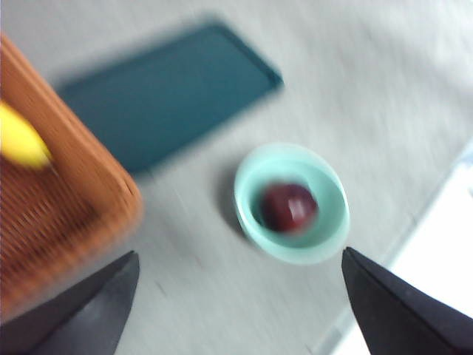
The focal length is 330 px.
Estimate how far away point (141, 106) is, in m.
0.41
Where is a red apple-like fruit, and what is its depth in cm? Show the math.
Position in the image: (290, 208)
Edge pixels: (261, 208), (318, 208)
Size in pixels = 318 - 261 = 57 px
Actual size: about 5.9 cm
Distance from the camera = focal length * actual size / size in pixels = 330 * 5.9 / 57 = 34.2 cm
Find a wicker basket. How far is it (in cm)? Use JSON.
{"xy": [66, 211], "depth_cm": 32.5}
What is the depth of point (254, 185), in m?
0.38
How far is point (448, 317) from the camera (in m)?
0.08
